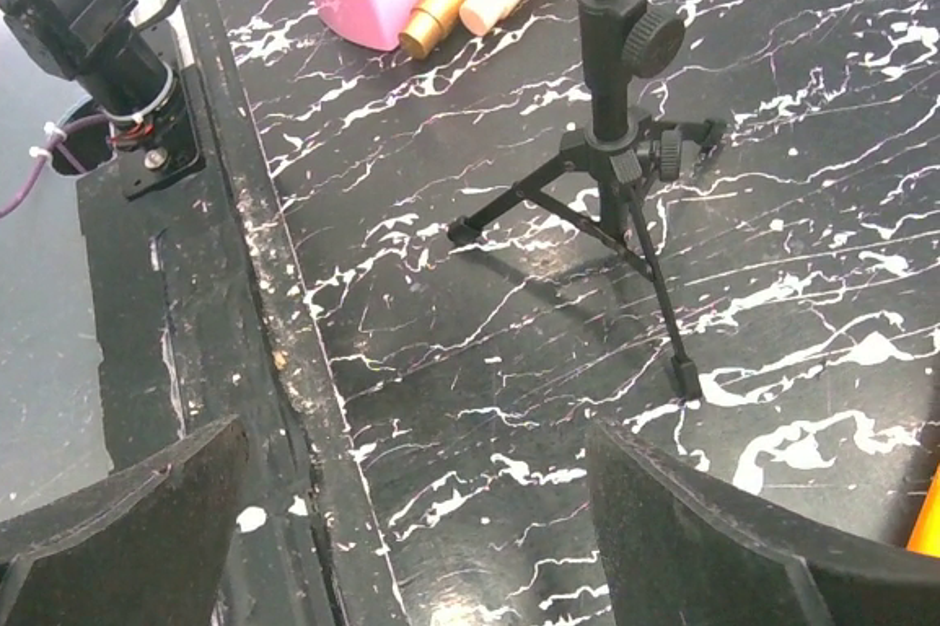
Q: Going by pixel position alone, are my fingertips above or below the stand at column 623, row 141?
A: Below.
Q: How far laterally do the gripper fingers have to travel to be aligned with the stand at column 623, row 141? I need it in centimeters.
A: Right 8.7 cm.
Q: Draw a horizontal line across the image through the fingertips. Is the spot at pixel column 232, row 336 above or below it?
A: Above.
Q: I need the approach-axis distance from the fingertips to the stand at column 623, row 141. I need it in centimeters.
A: 16.0 cm.
